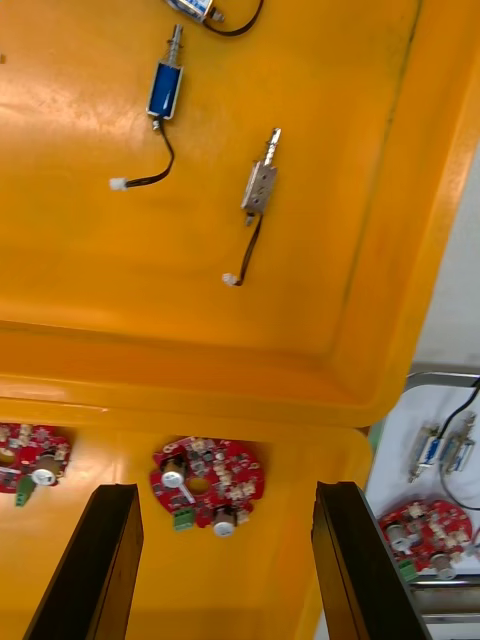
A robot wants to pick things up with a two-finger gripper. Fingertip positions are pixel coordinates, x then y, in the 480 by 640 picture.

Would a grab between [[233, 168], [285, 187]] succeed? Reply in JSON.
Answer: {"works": true}

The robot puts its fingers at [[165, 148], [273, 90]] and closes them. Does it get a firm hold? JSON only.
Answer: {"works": false, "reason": "misses"}

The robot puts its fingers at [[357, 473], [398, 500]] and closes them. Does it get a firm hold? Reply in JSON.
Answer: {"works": false, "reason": "misses"}

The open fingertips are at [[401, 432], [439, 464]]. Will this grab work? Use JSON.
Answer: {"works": true}

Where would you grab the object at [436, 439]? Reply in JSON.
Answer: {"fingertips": [[402, 446], [437, 458]]}

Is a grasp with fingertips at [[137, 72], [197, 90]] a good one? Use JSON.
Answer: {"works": true}

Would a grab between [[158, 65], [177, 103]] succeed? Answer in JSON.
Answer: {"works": false, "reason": "finger_hits_object"}

